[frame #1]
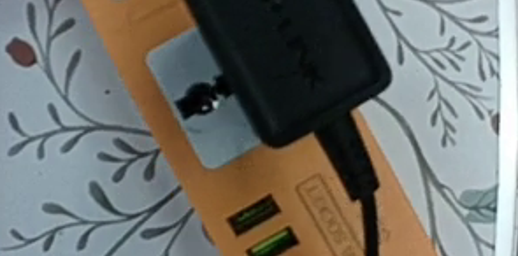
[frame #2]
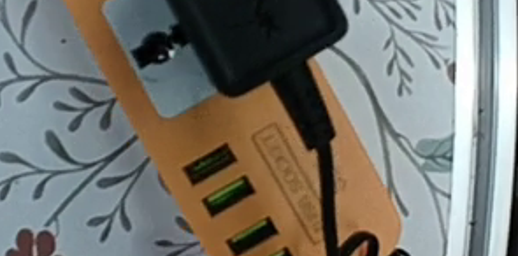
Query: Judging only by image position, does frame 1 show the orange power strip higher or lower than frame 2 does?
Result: lower
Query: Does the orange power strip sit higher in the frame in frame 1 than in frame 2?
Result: no
